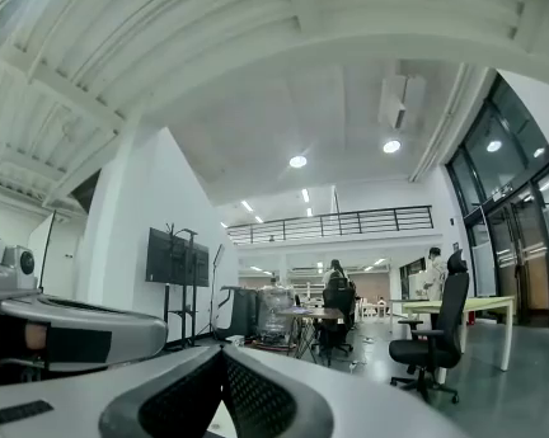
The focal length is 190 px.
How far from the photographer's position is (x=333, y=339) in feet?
8.769

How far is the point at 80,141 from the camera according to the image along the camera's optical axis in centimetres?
151.1

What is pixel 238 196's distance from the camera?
7987 mm

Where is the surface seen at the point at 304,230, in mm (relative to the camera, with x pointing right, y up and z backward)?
(1053, -389, -6894)

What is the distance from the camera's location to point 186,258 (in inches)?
91.74

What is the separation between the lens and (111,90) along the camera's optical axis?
1193 millimetres

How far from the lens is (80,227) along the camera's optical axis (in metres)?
2.820

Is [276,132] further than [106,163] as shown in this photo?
Yes

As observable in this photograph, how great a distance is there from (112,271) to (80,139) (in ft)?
6.238

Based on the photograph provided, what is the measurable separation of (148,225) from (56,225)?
2.734 metres

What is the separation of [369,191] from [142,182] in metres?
6.903

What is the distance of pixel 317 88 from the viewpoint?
14.673 ft

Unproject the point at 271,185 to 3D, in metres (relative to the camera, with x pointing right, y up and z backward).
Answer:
(-0.102, 1.271, -7.528)

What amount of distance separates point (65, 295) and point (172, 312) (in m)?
2.883

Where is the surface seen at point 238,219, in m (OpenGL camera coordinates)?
(-1.543, 0.019, -8.245)

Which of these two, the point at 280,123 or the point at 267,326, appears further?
the point at 280,123

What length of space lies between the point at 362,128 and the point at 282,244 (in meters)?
4.190

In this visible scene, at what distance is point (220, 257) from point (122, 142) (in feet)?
7.497

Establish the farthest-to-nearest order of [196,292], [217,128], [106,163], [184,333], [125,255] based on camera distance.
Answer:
[217,128] → [196,292] → [184,333] → [106,163] → [125,255]

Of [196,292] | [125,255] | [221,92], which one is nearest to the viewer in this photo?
[125,255]

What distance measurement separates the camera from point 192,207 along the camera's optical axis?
3.069 m

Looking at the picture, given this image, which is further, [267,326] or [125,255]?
[267,326]

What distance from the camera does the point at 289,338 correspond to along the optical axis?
2674 mm
